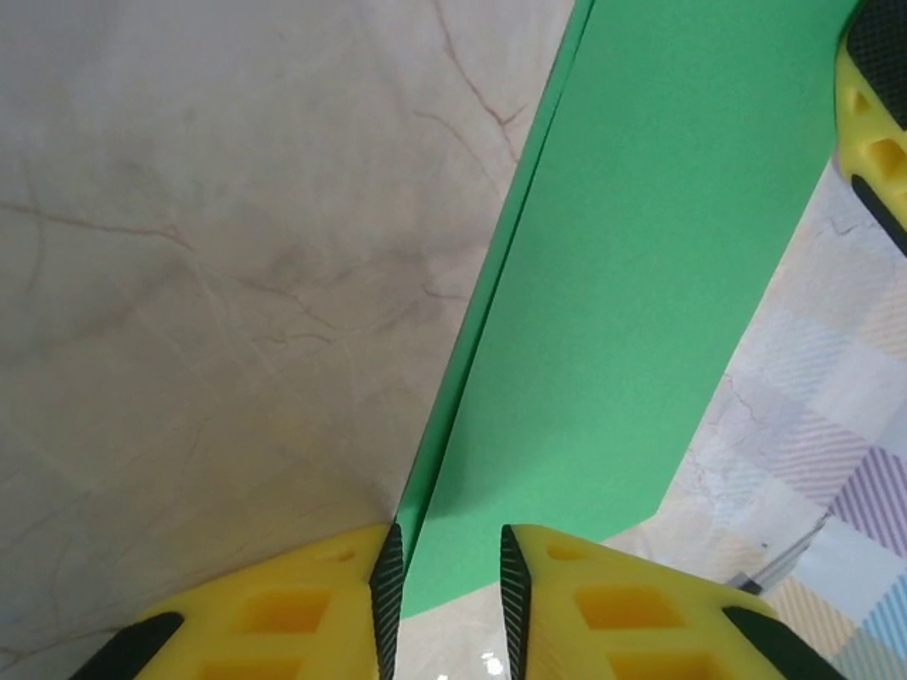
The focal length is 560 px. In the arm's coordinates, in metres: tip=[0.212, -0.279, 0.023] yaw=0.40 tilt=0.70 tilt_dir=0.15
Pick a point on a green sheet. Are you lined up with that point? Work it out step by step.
Green sheet: at (688, 148)
Spot straight below the gripper: (426, 527)
Error right in the picture ≈ 0.055 m
Error up in the picture ≈ 0.055 m
Picture right, in the arm's axes = (cos(yaw), sin(yaw)) = (cos(0.40), sin(0.40)) = (0.921, 0.389)
Picture up, in the arm's axes = (-sin(yaw), cos(yaw)) = (-0.389, 0.921)
Move = error right × picture right + error up × picture up = 0.055 × (0.921, 0.389) + 0.055 × (-0.389, 0.921) = (0.029, 0.072) m
Target = tip + move = (0.212, -0.279) + (0.029, 0.072) = (0.241, -0.207) m
Distance to move = √(0.029² + 0.072²) = 0.078 m
Lined up (within 0.02 m)? 0.078 ≥ 0.02, so no
